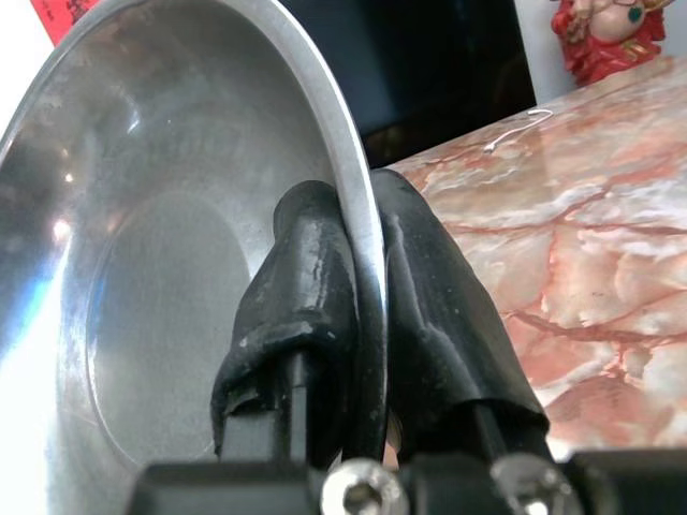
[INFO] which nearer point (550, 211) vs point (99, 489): point (99, 489)
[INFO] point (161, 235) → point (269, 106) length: 6.6 cm
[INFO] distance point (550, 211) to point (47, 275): 41.3 cm
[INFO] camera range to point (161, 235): 15.3 cm
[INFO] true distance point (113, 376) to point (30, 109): 10.4 cm
